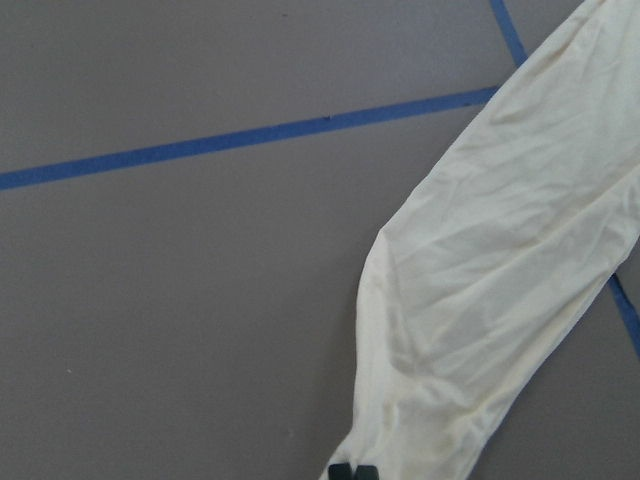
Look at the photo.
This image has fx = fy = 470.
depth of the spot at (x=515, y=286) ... 10 in.
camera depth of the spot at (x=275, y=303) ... 9 in.
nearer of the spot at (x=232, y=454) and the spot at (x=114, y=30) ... The spot at (x=232, y=454).
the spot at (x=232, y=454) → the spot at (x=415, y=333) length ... 4 in.
